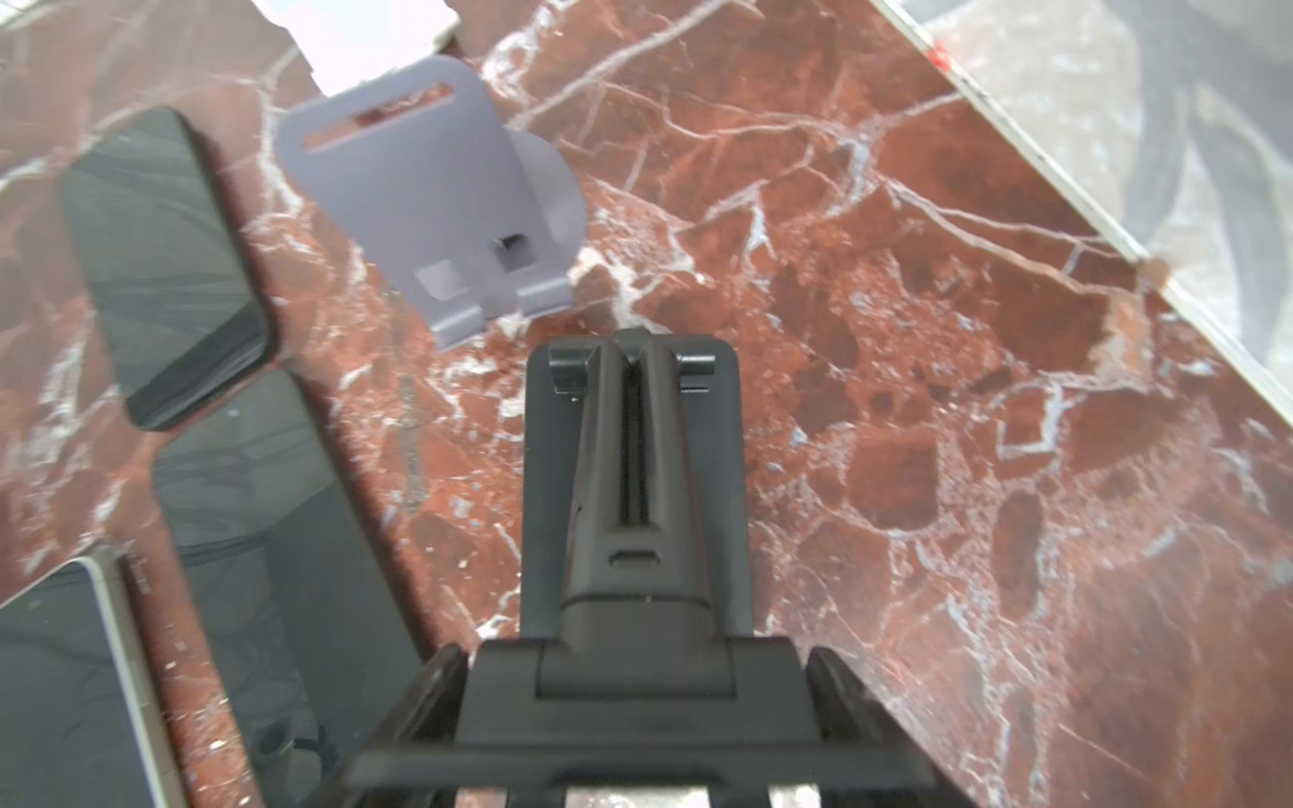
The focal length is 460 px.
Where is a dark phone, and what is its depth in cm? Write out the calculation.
Position in the image: (316, 658)
Edges: (200, 617), (373, 554)
Span in pixels = √((373 − 200)² + (617 − 554)²) = 184 px
True span ≈ 7.4 cm
Depth = focal length × true span / span in pixels = 460 × 7.4 / 184 = 18.5 cm
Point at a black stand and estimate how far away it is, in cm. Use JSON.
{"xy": [640, 688], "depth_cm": 6.8}
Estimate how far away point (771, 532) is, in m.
0.164
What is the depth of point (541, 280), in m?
0.176
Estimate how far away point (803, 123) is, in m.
0.196
